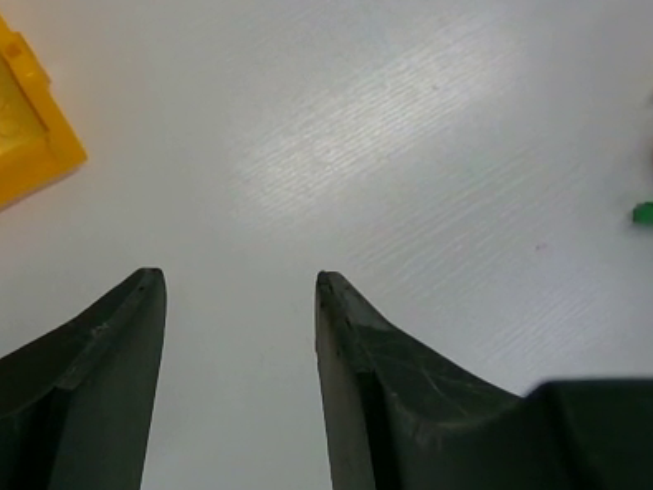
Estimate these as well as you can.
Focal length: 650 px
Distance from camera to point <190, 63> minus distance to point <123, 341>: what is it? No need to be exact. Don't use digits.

twenty-eight centimetres

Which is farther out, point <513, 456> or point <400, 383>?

point <400, 383>

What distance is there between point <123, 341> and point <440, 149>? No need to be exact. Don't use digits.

thirty-four centimetres

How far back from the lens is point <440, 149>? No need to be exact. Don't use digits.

forty-two centimetres

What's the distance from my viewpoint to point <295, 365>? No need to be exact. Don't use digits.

forty centimetres

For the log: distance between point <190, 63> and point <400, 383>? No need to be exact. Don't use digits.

thirty-four centimetres

